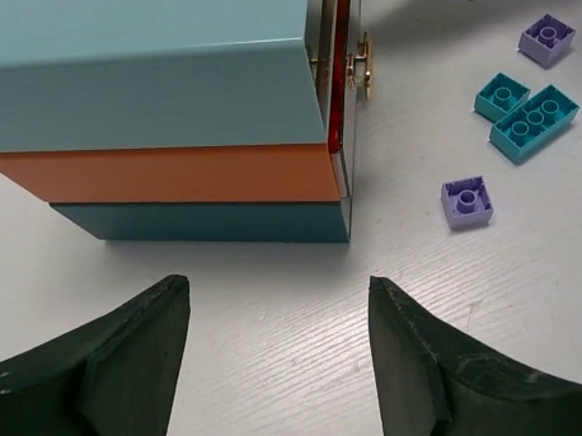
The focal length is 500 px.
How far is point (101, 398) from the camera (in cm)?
8.3
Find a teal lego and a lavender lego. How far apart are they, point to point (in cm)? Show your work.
Teal lego: at (545, 117), depth ≈ 41.1 cm
Lavender lego: at (548, 38), depth ≈ 43.4 cm
Offset in the image plane ≈ 7.6 cm
Depth offset = 43.4 − 41.1 = 2.3 cm
Distance = √(offset in the image plane² + depth offset²) = √(7.6² + 2.3²) = 7.9 cm
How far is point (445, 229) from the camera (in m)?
0.41
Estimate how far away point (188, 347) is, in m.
0.41
